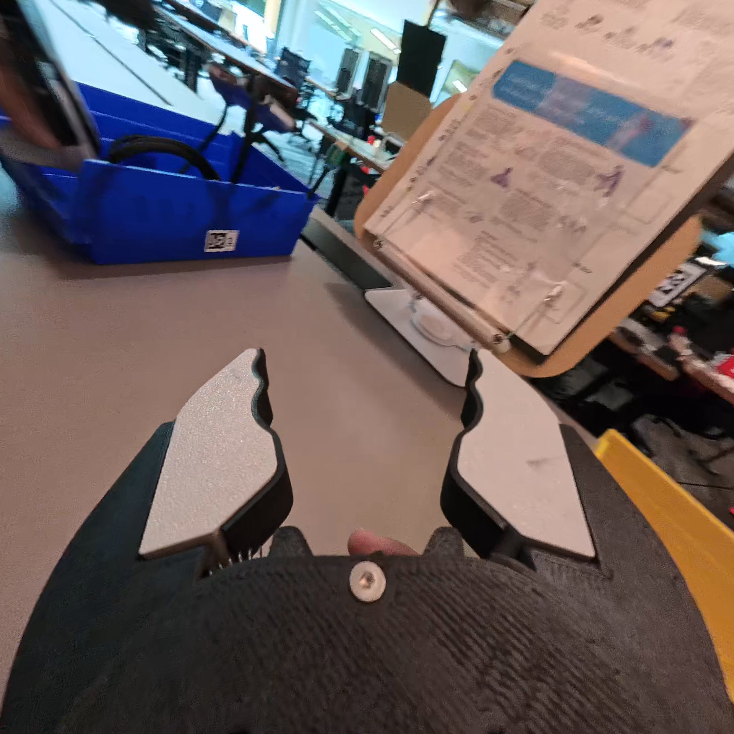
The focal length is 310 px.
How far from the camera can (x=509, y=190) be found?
1.207 feet

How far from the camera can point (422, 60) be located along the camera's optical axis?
4.965 feet

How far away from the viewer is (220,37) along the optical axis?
130.97 inches

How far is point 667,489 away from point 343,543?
0.295 metres

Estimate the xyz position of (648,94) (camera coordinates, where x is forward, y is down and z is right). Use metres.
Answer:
(0.333, -0.294, 0.304)

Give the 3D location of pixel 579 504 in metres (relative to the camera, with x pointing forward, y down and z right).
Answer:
(0.066, 0.029, 0.046)

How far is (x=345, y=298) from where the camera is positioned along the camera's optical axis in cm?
48.3

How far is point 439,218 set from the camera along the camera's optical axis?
0.391m

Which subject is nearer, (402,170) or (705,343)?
(402,170)

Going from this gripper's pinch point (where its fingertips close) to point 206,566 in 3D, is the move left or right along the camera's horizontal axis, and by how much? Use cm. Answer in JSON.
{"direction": "left", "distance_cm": 3.0}

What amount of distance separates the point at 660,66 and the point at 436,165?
0.246m

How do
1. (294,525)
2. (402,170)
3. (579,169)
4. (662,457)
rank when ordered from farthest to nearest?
(662,457), (402,170), (579,169), (294,525)

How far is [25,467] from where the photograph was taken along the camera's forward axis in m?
0.176

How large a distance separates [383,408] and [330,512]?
13.3 centimetres

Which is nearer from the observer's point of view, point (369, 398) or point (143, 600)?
point (143, 600)

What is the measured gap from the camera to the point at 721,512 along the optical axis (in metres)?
2.150

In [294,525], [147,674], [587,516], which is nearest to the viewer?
[147,674]

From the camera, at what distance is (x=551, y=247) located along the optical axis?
1.146ft

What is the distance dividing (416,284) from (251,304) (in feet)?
0.673

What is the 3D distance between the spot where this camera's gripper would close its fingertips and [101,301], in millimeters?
280

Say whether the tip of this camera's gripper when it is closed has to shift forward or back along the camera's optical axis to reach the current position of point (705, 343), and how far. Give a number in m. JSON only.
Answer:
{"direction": "forward", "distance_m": 1.772}

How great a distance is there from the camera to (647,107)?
33.1cm

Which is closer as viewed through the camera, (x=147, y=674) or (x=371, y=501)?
(x=147, y=674)

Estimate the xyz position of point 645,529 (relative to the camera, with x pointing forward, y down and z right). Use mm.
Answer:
(61, 32, 55)

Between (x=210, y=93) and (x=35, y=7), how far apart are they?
5.695 metres

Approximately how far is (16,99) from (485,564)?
0.407 metres

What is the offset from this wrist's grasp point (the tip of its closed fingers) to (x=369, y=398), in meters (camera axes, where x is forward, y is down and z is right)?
(0.198, 0.043, 0.003)
